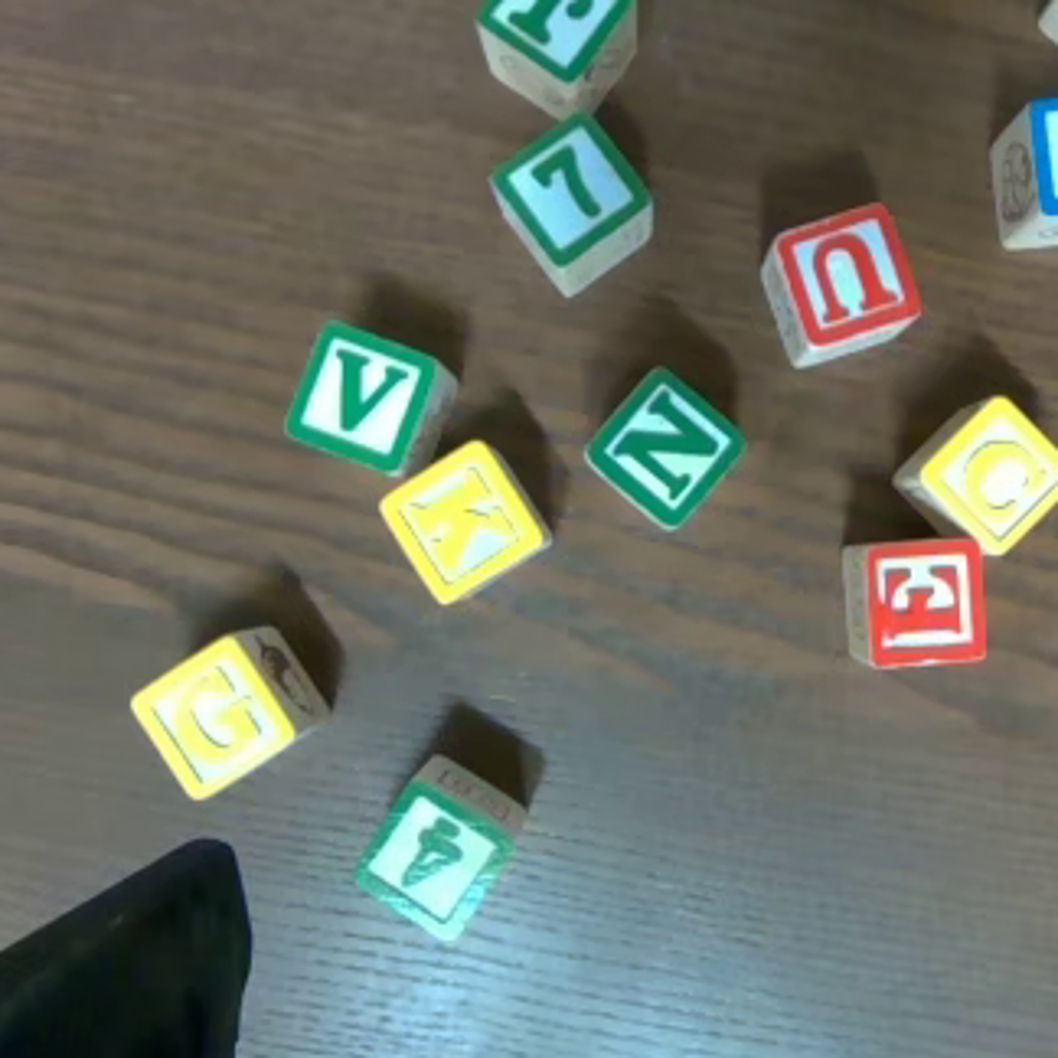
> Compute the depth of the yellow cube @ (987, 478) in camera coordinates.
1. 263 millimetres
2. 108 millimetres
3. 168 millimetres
1.
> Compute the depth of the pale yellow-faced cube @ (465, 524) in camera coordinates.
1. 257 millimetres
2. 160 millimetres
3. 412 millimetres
1.
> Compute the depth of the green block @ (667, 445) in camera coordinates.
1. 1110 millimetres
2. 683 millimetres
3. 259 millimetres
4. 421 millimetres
3.
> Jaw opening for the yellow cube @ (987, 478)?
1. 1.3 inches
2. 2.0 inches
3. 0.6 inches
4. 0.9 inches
1.
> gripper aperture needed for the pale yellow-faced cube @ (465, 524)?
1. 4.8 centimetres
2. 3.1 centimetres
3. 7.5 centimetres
2.
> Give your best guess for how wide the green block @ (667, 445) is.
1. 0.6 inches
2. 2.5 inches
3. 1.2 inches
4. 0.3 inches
3.
